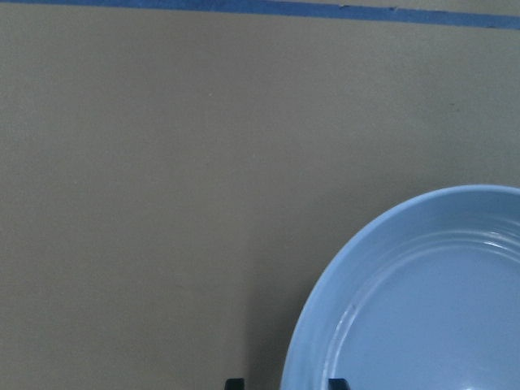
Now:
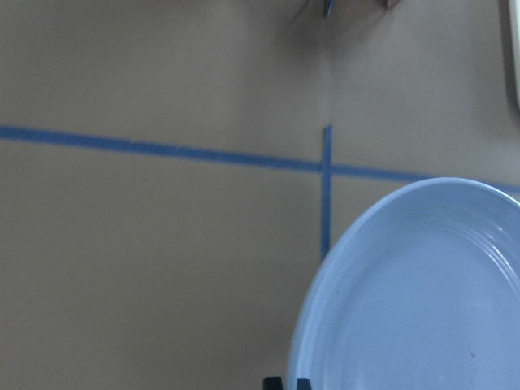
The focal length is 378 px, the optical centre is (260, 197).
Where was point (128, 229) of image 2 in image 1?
[358, 111]
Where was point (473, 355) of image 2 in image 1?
out of view
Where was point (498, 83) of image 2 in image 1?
out of view
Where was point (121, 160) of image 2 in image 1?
[332, 28]
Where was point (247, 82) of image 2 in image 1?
out of view
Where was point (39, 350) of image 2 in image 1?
[274, 273]
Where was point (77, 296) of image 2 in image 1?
[311, 200]
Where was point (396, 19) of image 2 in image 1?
out of view
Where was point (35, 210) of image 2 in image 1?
[242, 92]
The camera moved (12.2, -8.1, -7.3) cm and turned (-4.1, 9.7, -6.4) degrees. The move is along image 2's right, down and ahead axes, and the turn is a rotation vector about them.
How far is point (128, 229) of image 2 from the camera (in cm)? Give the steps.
In image 1: (358, 111)
Lens distortion: small
Without the rotation = (358, 111) rotated by (4.1, -9.7, 6.4) degrees = (303, 93)
Parallax in x = 303 - 128 = 175 px
Pixels from centre = 303 - 260 = 43 px
Depth = (focal length * move right - pixels from centre * move ahead) / parallax = (378 * 12.2 - 43 * (-7.3)) / 175 = (4611.6 - (-313.9)) / 175 = 4925.5 / 175 = 28.1 cm
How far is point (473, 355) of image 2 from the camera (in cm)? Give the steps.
In image 1: out of view, so can't triangulate
Depth by eye: about 21.0 cm
